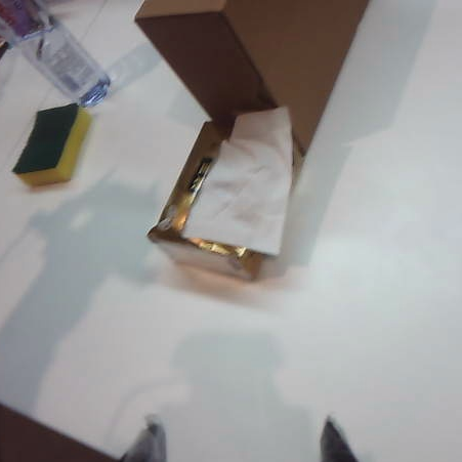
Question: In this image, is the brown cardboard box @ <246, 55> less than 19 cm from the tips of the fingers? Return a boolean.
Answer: false

